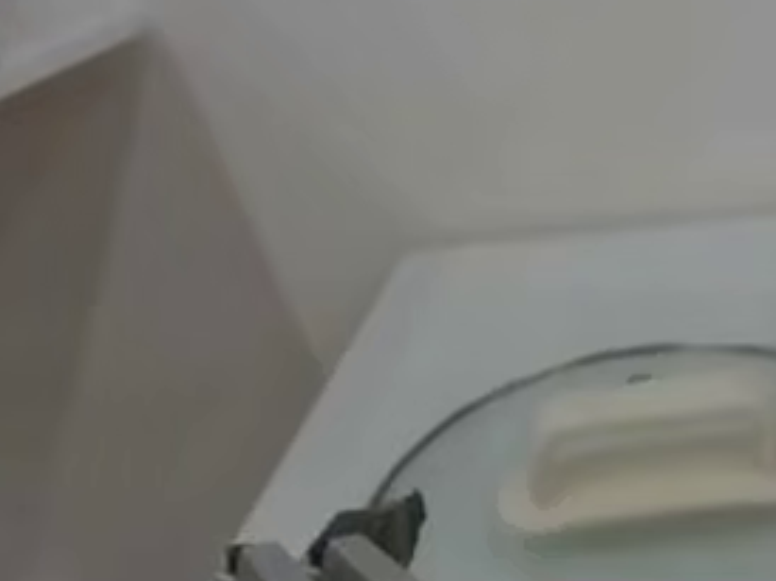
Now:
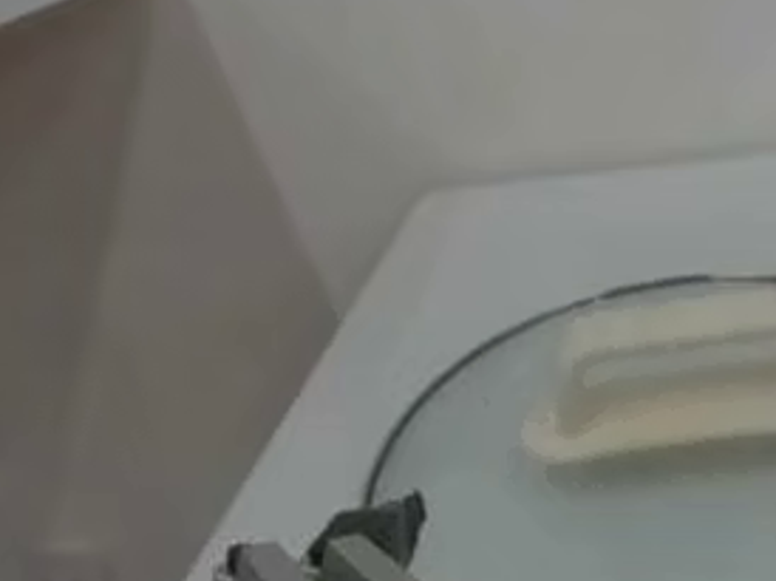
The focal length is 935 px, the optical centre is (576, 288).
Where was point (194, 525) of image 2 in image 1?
[173, 573]
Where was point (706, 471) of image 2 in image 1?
[671, 541]
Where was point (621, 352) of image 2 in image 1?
[591, 431]
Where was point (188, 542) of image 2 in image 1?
out of view
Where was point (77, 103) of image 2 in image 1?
[68, 163]
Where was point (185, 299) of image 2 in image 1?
[169, 352]
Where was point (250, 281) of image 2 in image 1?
[234, 336]
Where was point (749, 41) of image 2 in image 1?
[718, 114]
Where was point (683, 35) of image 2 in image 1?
[656, 108]
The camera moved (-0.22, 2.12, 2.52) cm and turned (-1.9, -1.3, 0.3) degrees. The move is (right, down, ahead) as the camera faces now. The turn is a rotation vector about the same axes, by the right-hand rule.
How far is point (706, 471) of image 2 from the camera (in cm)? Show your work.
In image 1: (671, 541)
Lens distortion: small
Without the rotation = (671, 541) rotated by (1.9, 1.3, -0.3) degrees = (693, 508)
Disparity in y = 508 − 471 = 37 px
Pixels from centre = 508 − 288 = 220 px
Depth = (focal length × move down − pixels from centre × move ahead) / disparity = (935 × 2.12 − 220 × 2.52) / 37 = (1982.2 − 554.4) / 37 = 1427.8 / 37 = 38.6 cm
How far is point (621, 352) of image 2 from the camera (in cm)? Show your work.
In image 1: (591, 431)
Lens distortion: small
Without the rotation = (591, 431) rotated by (1.9, 1.3, -0.3) degrees = (613, 399)
Disparity in y = 399 − 352 = 47 px
Pixels from centre = 399 − 288 = 111 px
Depth = (focal length × move down − pixels from centre × move ahead) / disparity = (935 × 2.12 − 111 × 2.52) / 47 = (1982.2 − 279.72) / 47 = 1702.48 / 47 = 36.2 cm
